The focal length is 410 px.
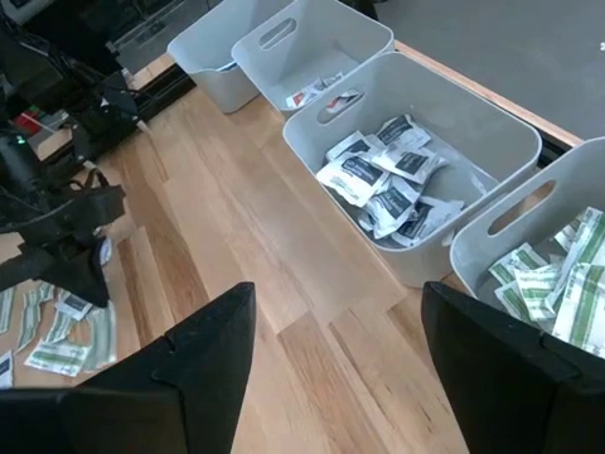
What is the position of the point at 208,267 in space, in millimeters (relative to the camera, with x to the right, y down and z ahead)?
(-101, 44, 444)

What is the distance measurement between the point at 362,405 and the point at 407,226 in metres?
0.151

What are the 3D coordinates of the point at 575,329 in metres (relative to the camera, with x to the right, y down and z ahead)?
(0.158, 0.060, 0.234)

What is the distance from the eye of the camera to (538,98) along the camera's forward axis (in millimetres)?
1396

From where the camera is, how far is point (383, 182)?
37.9 cm

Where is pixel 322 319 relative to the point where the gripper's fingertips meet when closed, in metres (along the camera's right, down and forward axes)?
(0.005, 0.062, 0.248)

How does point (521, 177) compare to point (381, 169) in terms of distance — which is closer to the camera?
point (521, 177)

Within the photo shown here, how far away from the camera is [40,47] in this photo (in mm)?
535

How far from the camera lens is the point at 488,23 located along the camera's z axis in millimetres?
1701

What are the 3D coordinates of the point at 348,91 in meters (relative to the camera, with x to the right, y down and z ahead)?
(0.045, -0.133, 0.400)

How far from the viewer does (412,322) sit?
324 mm

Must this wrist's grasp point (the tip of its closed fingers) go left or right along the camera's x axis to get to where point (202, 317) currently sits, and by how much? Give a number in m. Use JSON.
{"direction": "left", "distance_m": 0.032}

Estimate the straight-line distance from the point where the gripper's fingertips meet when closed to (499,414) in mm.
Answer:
47

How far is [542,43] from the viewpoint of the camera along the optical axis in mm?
1524

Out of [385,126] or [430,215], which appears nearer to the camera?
[430,215]

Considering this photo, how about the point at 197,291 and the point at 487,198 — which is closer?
the point at 487,198

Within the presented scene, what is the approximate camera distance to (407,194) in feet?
1.190

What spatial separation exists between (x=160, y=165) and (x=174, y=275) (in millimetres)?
202

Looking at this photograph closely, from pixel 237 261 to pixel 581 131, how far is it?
1.307m

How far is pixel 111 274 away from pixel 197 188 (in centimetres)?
14.8

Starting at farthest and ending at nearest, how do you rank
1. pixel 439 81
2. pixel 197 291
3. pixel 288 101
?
pixel 288 101 → pixel 197 291 → pixel 439 81

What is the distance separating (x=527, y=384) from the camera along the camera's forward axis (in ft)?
0.210

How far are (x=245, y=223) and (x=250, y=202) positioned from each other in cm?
2.9

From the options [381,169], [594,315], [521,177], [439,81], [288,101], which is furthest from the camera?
[288,101]

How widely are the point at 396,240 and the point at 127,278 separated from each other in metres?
0.321

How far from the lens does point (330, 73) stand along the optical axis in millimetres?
536

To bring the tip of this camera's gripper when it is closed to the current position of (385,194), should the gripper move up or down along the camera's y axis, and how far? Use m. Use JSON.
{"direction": "up", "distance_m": 0.048}
